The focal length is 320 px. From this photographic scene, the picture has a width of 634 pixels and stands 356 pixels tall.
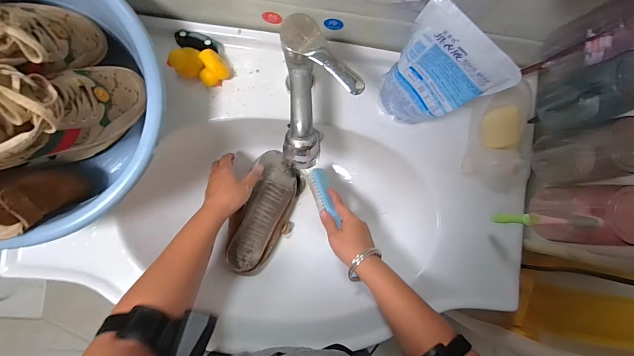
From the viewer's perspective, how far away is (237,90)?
52.7 cm

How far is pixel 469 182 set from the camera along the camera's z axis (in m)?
0.546

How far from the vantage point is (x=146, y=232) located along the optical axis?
52.5 centimetres

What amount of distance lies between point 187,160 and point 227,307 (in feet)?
0.827

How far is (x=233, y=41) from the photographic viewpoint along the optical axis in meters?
0.528

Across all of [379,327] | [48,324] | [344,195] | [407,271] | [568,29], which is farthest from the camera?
[48,324]

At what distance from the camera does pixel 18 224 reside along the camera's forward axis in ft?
1.210

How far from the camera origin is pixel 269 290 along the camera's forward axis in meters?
0.556

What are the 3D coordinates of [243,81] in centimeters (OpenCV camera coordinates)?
(-11.8, -15.6, 52.8)

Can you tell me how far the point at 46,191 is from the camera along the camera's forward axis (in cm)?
40.1

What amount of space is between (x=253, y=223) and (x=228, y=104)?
211 mm

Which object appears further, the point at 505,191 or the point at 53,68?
the point at 505,191

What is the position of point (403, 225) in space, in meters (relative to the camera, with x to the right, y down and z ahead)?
(0.159, 0.088, 0.583)

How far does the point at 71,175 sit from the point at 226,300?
0.287 metres

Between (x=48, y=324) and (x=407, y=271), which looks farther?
(x=48, y=324)

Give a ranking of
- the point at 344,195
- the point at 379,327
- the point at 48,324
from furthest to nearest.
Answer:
1. the point at 48,324
2. the point at 344,195
3. the point at 379,327

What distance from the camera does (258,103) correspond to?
53.1 cm

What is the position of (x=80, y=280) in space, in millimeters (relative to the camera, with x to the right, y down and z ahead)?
(-370, 161, 516)

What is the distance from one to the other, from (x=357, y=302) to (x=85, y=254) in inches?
17.16

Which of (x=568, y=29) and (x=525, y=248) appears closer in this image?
(x=568, y=29)

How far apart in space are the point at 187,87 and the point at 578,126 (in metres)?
0.546

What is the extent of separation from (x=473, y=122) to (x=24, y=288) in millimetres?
1661

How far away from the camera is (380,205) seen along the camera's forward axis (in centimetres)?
61.7
